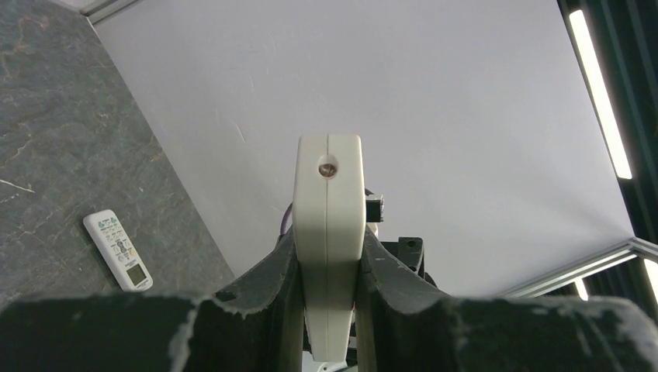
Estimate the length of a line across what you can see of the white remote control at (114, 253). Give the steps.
Physical span: about 4.1 cm
Endpoints: (105, 259), (131, 244)
Apparent span = sqrt((131 - 105)^2 + (259 - 244)^2) = 30 px
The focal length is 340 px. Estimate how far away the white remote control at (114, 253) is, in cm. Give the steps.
Distance = focal length * physical span / apparent span = 340 * 4.1 / 30 = 46.5 cm
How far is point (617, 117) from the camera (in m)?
2.097
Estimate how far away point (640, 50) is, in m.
1.847
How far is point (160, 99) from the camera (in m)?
0.762
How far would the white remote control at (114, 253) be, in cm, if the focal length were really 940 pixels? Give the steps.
Distance = focal length * physical span / apparent span = 940 * 4.1 / 30 = 128.5 cm
